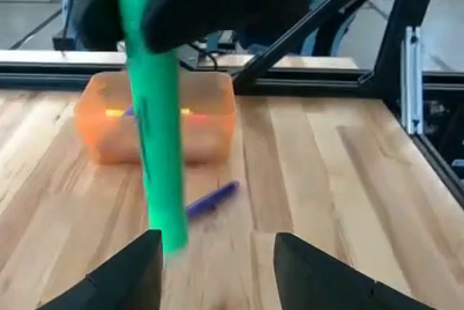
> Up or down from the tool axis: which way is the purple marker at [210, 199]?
Down.
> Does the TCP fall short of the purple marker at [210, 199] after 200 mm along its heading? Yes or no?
Yes.
